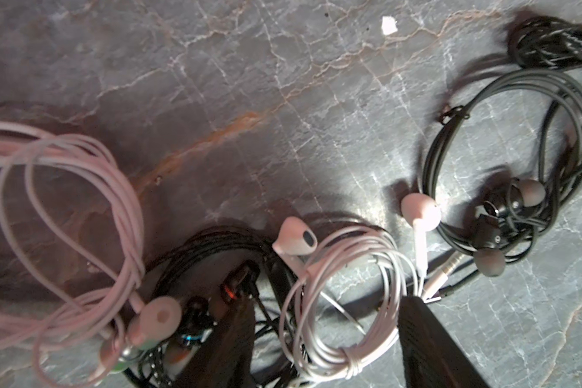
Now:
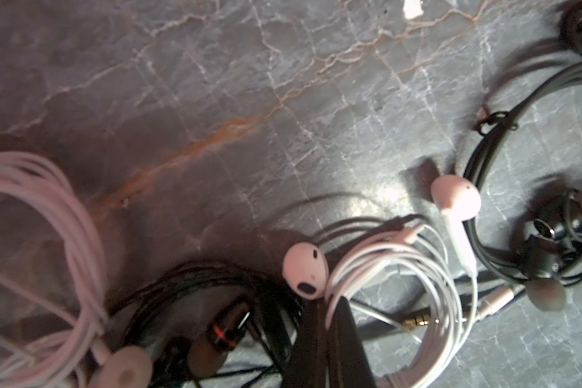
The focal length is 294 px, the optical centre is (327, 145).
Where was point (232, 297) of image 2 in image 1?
[239, 262]
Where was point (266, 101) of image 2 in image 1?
[274, 99]
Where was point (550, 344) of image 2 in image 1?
[515, 311]
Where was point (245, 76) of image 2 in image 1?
[257, 79]
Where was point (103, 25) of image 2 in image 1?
[147, 38]
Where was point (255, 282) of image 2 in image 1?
[263, 244]
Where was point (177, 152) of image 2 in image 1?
[201, 139]
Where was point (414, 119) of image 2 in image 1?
[392, 114]
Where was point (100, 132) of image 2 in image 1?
[140, 122]
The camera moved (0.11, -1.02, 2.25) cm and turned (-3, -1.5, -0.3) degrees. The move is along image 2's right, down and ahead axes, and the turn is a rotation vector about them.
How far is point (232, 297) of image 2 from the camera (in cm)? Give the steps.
In image 1: (239, 262)
Lens distortion: small, but non-square pixels can throw off triangulation
Depth by eye ≈ 10.1 cm
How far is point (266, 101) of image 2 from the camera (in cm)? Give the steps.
In image 1: (274, 99)
Lens distortion: small
Corrected for the turn = (274, 99) rotated by (3, 1.5, 0.3) degrees = (282, 83)
Parallax in y = 83 - 101 = -18 px
Pixels from centre = 83 - 145 = -62 px
Depth = (focal length * move down - pixels from centre * move ahead) / parallax = (294 * (-1.02) - (-62) * 2.25) / (-18) = (-299.88 - (-139.5)) / (-18) = -160.38 / (-18) = 8.9 cm
